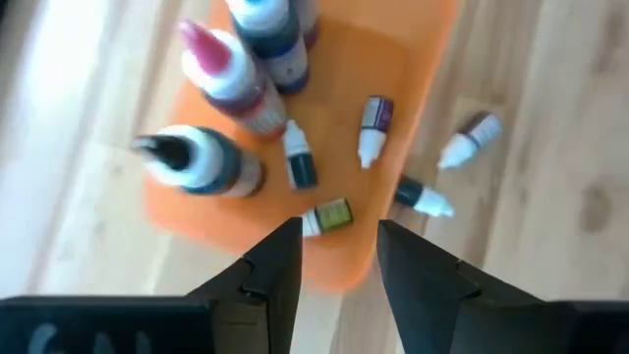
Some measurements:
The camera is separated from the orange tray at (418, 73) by 9.2 inches.
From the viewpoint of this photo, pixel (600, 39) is 9.0 inches away.
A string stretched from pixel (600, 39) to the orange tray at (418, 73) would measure 5.2 inches.
